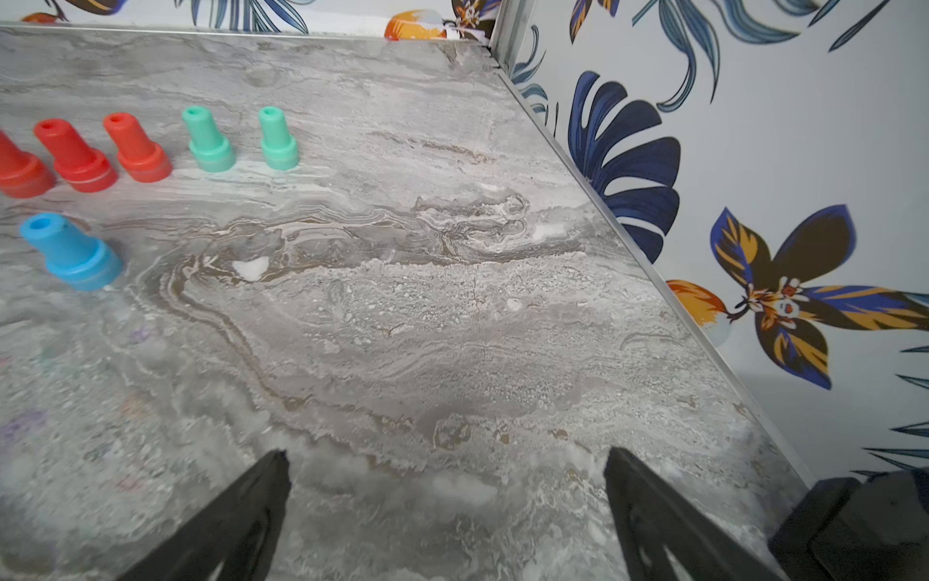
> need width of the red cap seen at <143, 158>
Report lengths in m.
0.025 m
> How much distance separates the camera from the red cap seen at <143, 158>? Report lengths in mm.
225 mm
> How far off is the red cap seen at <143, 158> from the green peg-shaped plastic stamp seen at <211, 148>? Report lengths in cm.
4.1 cm
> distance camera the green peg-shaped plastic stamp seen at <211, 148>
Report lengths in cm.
24.0 cm
